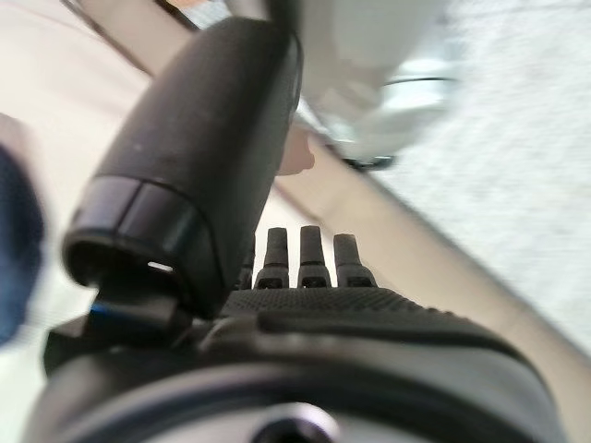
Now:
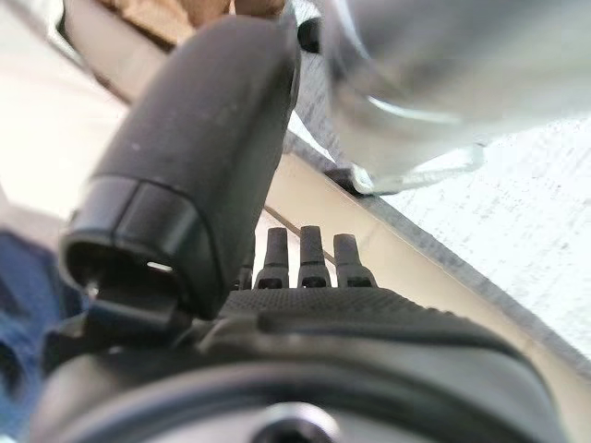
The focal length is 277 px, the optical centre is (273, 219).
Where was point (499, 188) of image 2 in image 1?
[501, 159]
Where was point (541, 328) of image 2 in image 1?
[544, 310]
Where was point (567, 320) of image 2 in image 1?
[573, 303]
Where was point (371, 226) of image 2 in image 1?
[354, 177]
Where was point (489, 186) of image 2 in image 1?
[491, 157]
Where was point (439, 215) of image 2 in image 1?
[436, 186]
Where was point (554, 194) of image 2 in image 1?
[561, 166]
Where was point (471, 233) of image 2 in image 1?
[470, 205]
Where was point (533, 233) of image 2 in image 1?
[537, 207]
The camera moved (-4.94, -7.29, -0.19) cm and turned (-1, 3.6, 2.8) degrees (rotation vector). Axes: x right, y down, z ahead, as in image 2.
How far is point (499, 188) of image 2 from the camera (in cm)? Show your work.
Match in image 1: (501, 159)
Lens distortion: small
Without the rotation = (501, 159) rotated by (1, -3.6, -2.8) degrees = (471, 147)
Parallax in y = 147 − 188 = -41 px
Pixels from centre = 147 − 219 = -72 px
Depth = (focal length × move down − pixels from centre × move ahead) / parallax = (277 × (-7.29) − (-72) × (-0.19)) / (-41) = (-2019.33 − 13.68) / (-41) = -2033.01 / (-41) = 49.6 cm
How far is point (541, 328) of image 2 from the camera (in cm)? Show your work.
Match in image 1: (544, 310)
Lens distortion: small
Without the rotation = (544, 310) rotated by (1, -3.6, -2.8) degrees = (514, 288)
Parallax in y = 288 − 328 = -40 px
Pixels from centre = 288 − 219 = 69 px
Depth = (focal length × move down − pixels from centre × move ahead) / parallax = (277 × (-7.29) − 69 × (-0.19)) / (-40) = (-2019.33 − (-13.11)) / (-40) = -2006.22 / (-40) = 50.2 cm
